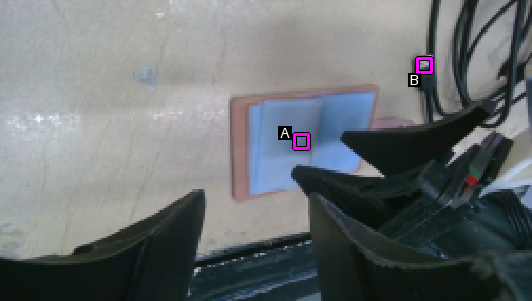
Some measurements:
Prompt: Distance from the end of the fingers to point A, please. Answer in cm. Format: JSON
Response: {"estimate_cm": 12.3}

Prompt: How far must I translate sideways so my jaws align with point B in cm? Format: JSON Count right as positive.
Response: {"right_cm": 17.3}

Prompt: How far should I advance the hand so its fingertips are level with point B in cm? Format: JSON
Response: {"estimate_cm": 17.8}

